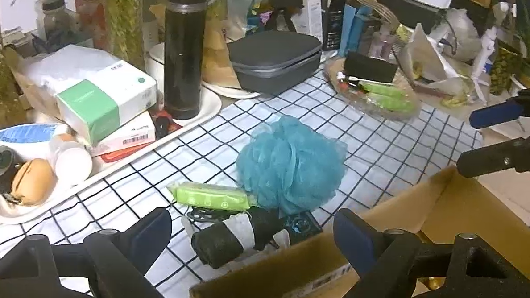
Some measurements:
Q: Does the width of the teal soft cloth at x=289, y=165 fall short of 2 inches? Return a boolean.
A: false
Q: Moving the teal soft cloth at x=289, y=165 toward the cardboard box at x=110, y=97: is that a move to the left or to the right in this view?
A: left
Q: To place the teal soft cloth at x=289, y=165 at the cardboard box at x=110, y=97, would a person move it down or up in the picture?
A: up
